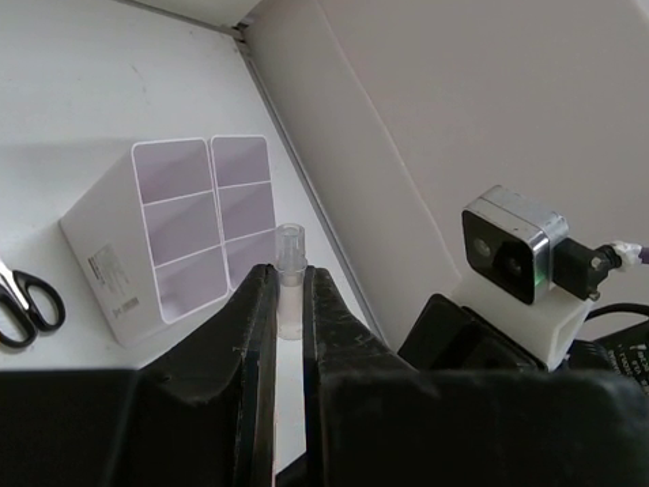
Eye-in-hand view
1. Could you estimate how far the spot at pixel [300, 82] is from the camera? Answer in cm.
roughly 94.4 cm
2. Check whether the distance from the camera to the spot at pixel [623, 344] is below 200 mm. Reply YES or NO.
NO
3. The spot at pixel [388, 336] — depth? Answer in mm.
roughly 921 mm
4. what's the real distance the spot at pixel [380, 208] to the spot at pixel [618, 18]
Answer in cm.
roughly 43.3 cm
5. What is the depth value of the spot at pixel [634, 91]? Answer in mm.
roughly 691 mm
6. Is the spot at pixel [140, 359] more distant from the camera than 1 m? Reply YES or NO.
NO
